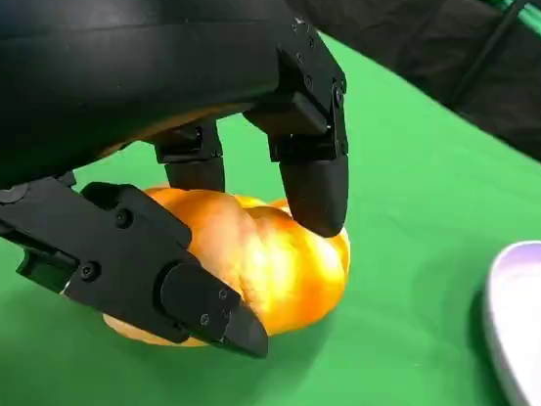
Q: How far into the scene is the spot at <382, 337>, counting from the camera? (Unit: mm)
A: Approx. 195 mm
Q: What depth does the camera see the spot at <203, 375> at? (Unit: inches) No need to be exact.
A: Approx. 6 in
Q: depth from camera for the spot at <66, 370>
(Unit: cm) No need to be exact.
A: Approx. 14 cm
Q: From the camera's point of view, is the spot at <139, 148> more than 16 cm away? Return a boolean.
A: True
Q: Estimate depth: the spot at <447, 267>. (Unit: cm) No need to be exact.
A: Approx. 25 cm
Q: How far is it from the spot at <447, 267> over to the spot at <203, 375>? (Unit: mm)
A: Approx. 174 mm
